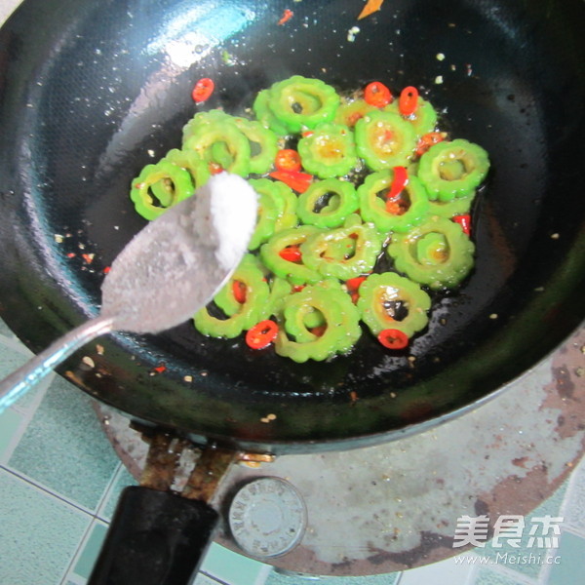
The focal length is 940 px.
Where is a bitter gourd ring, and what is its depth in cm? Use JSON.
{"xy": [433, 253], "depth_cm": 52.2}
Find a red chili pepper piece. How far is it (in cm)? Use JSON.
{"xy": [397, 190], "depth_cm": 53.4}
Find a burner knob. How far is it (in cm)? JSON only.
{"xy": [267, 518], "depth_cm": 49.4}
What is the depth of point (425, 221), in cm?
52.8
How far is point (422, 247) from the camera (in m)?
0.520
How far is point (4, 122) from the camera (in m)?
0.500
